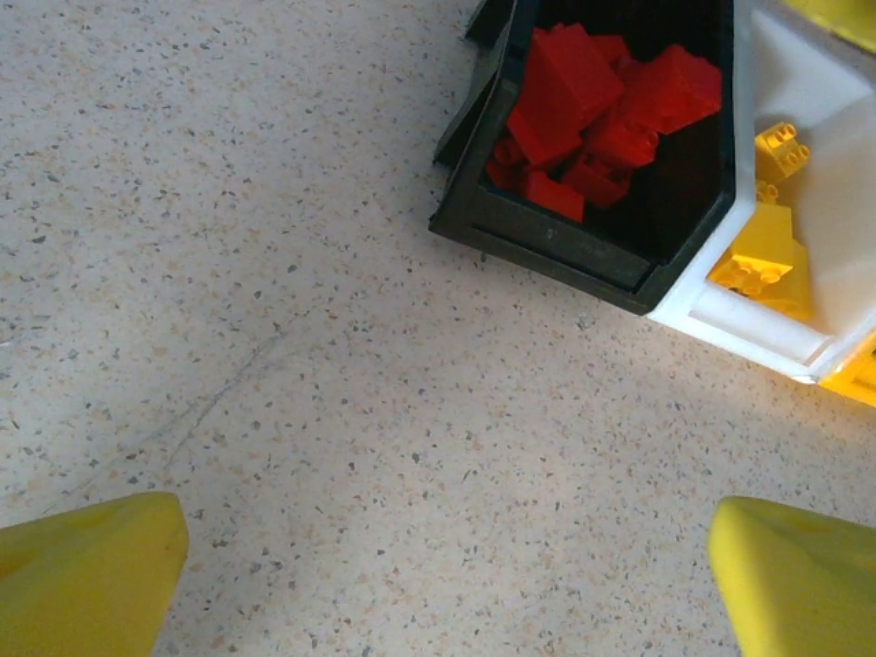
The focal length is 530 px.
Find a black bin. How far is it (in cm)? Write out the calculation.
Pixel: (624, 256)
Opposite edges: (435, 157), (734, 157)
Apparent size = 734 - 435 = 299 px
True size ~ 13.9 cm
Distance = focal length * true size / apparent size = 530 * 13.9 / 299 = 24.6 cm
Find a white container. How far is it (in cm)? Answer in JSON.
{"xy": [798, 75], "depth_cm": 31.4}
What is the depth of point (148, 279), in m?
0.206
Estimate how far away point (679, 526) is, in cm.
27.1
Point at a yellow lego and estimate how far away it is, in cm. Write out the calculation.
Pixel: (780, 156)
Opposite edges: (763, 132), (791, 175)
Apparent size = sqrt((791 - 763)**2 + (175 - 132)**2) = 51 px
True size ~ 3.1 cm
Distance = focal length * true size / apparent size = 530 * 3.1 / 51 = 32.2 cm
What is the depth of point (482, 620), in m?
0.219
